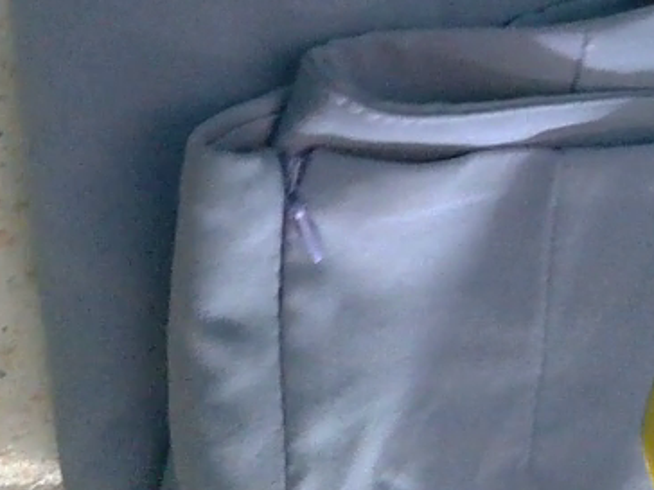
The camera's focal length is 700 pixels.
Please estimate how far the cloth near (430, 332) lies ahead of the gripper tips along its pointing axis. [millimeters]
Approx. 68mm.
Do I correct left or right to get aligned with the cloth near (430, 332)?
Right.
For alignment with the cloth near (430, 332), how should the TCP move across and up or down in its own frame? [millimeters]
Right: 34mm; down: 47mm.
